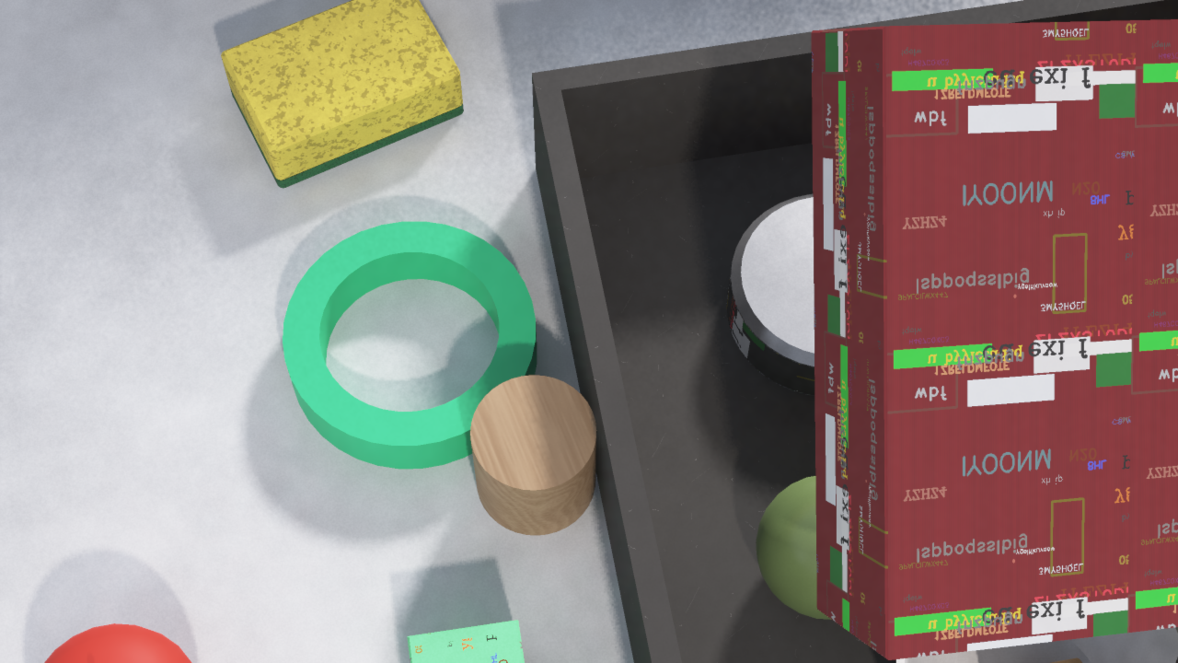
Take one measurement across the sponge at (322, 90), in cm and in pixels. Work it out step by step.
Actual size ~ 9.5 cm
Edge pixels: (245, 123), (442, 41)
Size in pixels = sqrt((442 - 245)**2 + (123 - 41)**2) = 213 px
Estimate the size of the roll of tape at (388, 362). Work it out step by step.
Actual size ~ 10.9 cm
Edge pixels: (328, 439), (484, 241)
Size in pixels = sqrt((484 - 328)**2 + (439 - 241)**2) = 252 px
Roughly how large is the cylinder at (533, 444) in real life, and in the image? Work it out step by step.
Actual size ~ 6.7 cm
Edge pixels: (533, 375), (533, 534)
Size in pixels = 534 - 375 = 159 px
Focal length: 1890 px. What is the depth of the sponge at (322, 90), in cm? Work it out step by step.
Depth = focal length * actual size / size in pixels = 1890 * 9.5 / 213 = 84.3 cm
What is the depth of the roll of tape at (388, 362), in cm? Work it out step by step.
Depth = focal length * actual size / size in pixels = 1890 * 10.9 / 252 = 81.8 cm
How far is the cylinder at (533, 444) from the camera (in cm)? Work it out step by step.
Depth = focal length * actual size / size in pixels = 1890 * 6.7 / 159 = 79.6 cm
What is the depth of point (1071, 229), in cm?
60.2
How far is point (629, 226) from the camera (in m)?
0.849
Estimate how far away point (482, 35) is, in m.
0.900
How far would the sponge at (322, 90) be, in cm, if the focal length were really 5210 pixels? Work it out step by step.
Depth = focal length * actual size / size in pixels = 5210 * 9.5 / 213 = 232.4 cm
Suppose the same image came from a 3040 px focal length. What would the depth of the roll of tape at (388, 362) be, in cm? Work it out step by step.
Depth = focal length * actual size / size in pixels = 3040 * 10.9 / 252 = 131.5 cm
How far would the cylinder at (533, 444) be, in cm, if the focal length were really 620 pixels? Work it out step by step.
Depth = focal length * actual size / size in pixels = 620 * 6.7 / 159 = 26.1 cm
